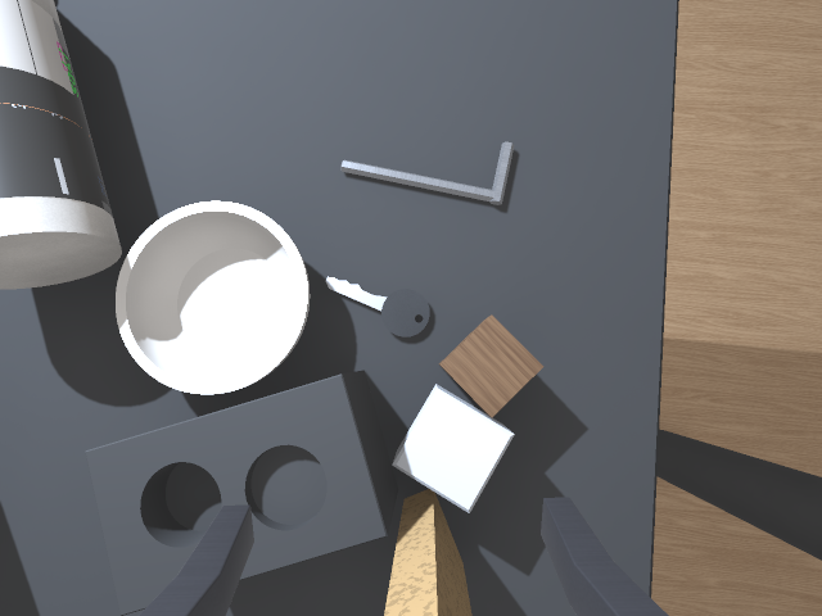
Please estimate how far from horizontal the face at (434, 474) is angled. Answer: 0 degrees
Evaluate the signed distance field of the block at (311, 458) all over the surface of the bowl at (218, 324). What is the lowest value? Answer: 0.007 metres
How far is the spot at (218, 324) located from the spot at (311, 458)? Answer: 0.094 metres
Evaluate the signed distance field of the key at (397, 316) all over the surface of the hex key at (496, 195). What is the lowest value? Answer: 0.051 metres
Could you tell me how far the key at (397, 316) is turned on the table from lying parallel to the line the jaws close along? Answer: 33 degrees
